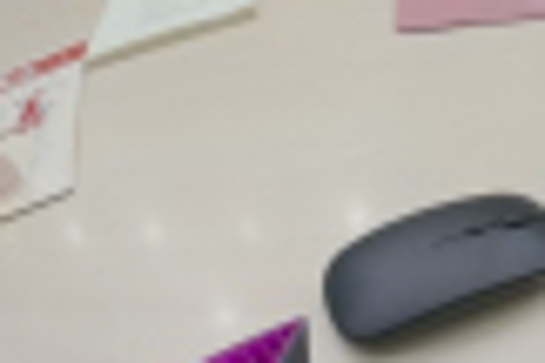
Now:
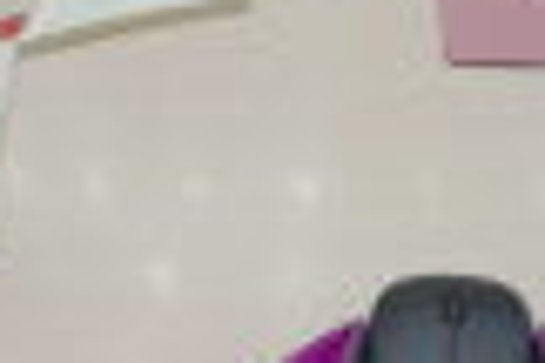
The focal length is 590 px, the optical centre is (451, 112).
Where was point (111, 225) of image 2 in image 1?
[161, 154]
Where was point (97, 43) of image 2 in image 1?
[145, 54]
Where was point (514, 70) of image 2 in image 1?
[446, 31]
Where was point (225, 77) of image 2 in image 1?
[239, 61]
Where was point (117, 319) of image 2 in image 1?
[165, 202]
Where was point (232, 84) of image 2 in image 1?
[244, 64]
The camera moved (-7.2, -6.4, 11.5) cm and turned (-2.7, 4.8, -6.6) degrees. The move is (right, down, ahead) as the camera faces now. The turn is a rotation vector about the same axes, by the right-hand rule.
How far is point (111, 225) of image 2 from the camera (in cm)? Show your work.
Match in image 1: (161, 154)
Lens distortion: too large to triangulate
Estimated depth ≈ 23.4 cm
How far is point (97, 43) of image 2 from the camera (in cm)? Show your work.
Match in image 1: (145, 54)
Lens distortion: too large to triangulate
Estimated depth ≈ 35.5 cm
